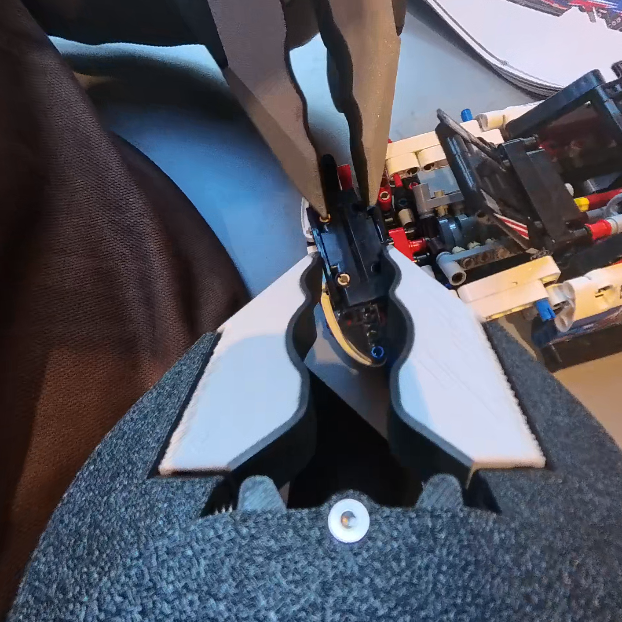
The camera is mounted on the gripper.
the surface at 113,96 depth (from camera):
26.9 centimeters
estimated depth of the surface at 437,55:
22.8 centimeters
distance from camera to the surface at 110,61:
28.4 centimeters
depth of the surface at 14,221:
12.8 centimeters
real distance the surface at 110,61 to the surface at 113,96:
4.1 centimeters
